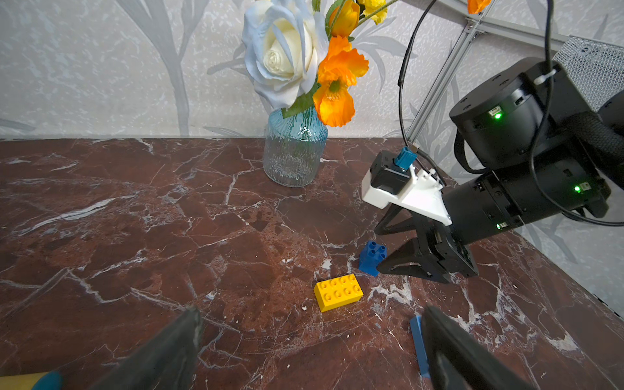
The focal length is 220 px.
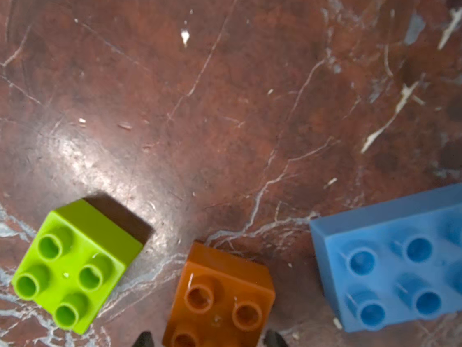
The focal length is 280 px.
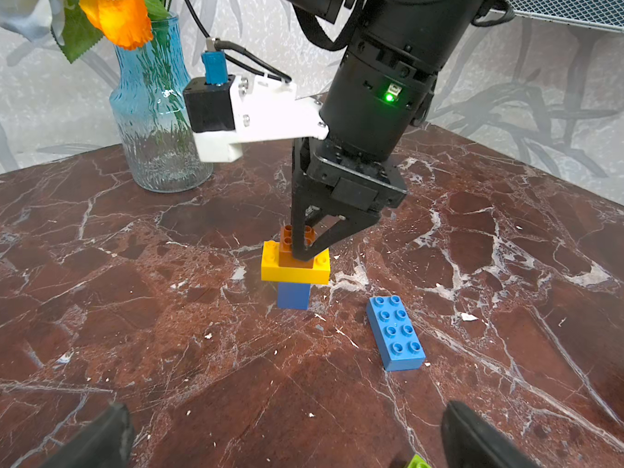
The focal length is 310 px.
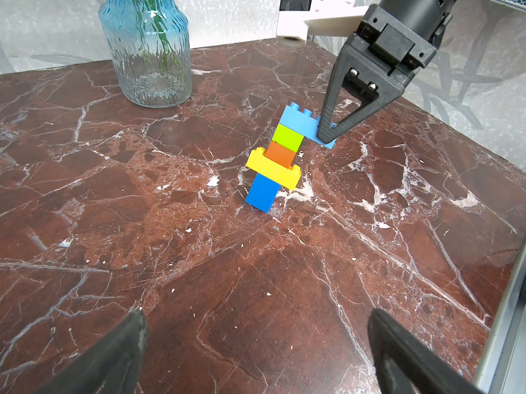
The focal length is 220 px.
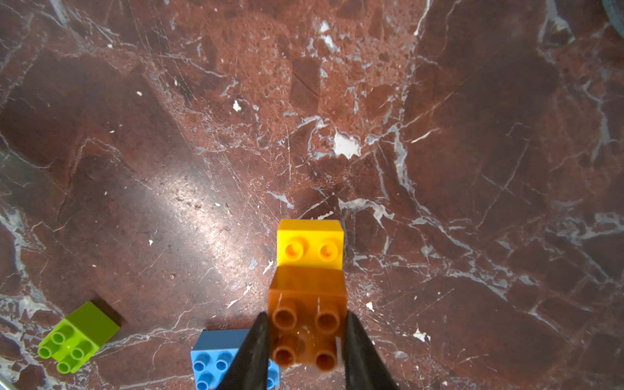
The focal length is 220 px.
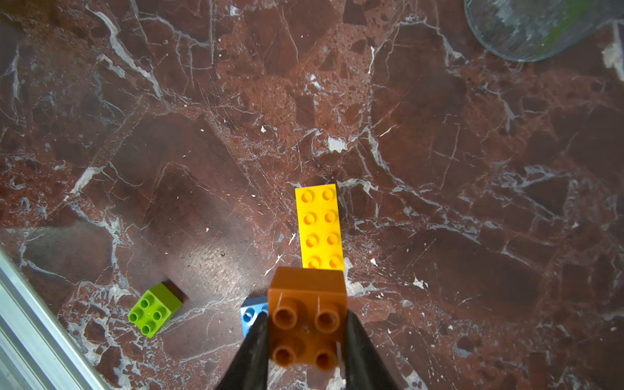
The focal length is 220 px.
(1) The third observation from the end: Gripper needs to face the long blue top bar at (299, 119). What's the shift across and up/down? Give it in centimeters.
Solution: 4.7 centimeters right, 4.8 centimeters up.
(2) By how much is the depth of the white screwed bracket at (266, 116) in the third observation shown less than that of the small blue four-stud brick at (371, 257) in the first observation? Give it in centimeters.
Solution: 14.4 centimeters.
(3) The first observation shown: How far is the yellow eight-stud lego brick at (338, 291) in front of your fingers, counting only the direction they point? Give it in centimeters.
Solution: About 15.4 centimeters.
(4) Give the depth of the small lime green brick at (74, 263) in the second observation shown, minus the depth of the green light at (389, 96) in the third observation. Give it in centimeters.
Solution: -8.6 centimeters.
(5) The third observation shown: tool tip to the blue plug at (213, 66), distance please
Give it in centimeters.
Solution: About 19.1 centimeters.
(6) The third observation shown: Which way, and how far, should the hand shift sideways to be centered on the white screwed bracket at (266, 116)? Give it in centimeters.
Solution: 1.3 centimeters left.
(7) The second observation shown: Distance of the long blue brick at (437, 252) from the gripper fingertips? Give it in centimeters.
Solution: About 7.7 centimeters.
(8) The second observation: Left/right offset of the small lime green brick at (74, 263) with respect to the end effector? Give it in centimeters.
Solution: 4.7 centimeters left.
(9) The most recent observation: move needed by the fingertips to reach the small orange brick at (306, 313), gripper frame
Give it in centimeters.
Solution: 0.0 centimeters right, 1.0 centimeters up, 0.4 centimeters back.
